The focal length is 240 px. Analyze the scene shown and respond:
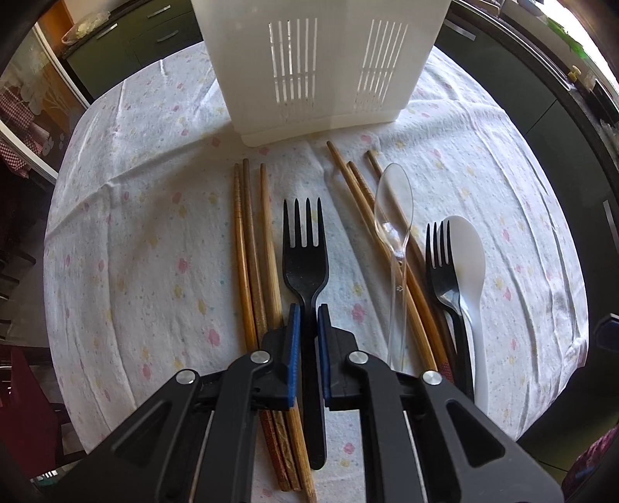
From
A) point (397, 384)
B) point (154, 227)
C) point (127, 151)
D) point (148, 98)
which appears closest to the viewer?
point (397, 384)

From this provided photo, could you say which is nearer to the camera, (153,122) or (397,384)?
(397,384)

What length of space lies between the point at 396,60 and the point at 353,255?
129mm

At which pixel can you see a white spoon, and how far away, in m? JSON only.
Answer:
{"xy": [468, 263], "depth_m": 0.137}

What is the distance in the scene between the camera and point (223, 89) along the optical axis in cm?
10.5

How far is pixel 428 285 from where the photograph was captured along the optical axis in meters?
0.135

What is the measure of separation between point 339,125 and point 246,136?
0.229ft

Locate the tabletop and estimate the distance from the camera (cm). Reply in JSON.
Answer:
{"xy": [135, 252], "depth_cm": 14.0}

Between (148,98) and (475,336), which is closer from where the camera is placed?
(475,336)

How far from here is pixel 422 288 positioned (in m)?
0.135

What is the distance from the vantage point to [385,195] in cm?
14.9

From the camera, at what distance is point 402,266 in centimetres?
13.7

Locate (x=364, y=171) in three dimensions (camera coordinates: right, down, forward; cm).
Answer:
(4.0, -5.7, 15.6)

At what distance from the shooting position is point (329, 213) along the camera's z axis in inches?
5.79

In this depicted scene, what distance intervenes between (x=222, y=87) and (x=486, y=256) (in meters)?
0.208

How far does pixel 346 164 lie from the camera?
0.156 metres

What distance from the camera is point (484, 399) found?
110 mm

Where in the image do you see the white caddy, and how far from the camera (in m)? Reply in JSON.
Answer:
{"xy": [321, 62], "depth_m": 0.100}

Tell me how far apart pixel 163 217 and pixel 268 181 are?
0.081 meters

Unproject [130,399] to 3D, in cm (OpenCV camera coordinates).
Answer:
(-12.7, 10.5, 11.2)

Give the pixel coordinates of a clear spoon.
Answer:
[395,217]
